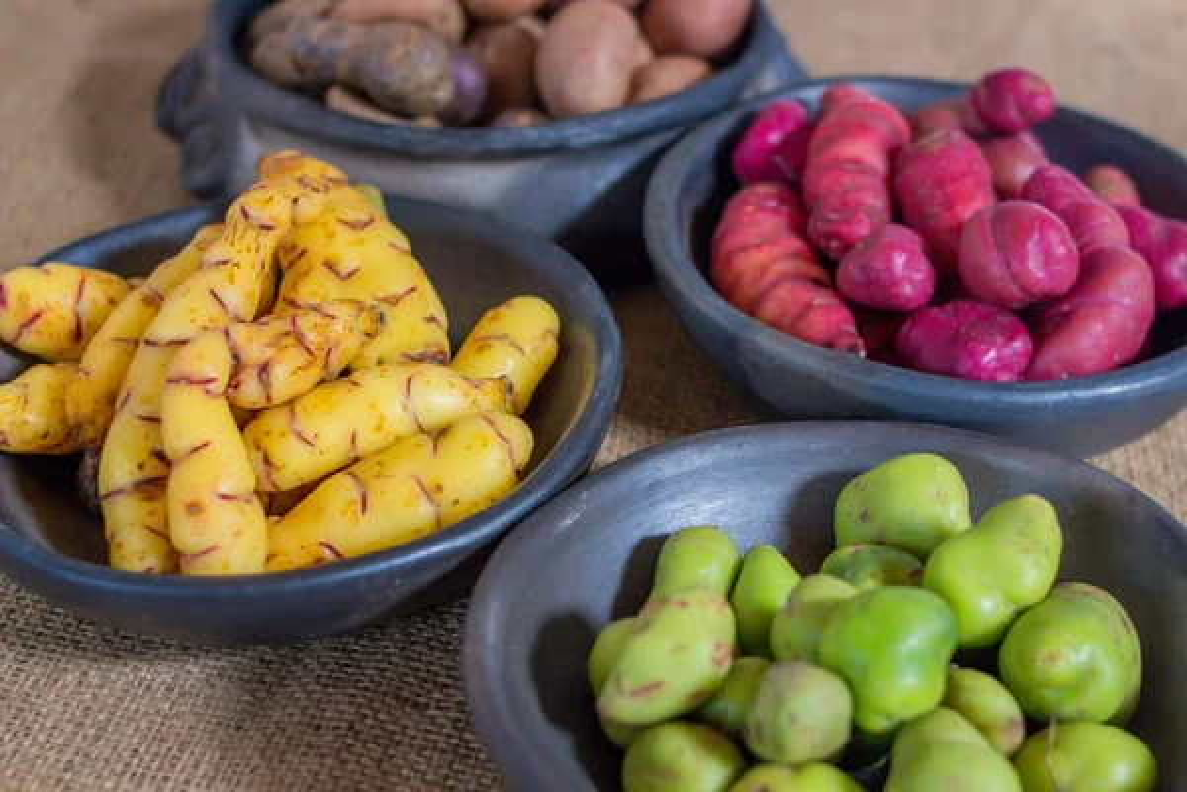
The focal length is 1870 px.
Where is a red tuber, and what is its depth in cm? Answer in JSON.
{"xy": [778, 270], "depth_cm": 65.1}
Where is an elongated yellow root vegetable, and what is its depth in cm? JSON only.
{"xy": [159, 347], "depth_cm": 56.6}
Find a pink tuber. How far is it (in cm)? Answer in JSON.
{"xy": [851, 169], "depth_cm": 67.3}
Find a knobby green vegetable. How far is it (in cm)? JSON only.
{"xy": [998, 569], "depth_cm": 51.4}
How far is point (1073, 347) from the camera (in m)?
0.613
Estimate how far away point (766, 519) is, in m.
0.574
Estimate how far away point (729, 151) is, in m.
0.724
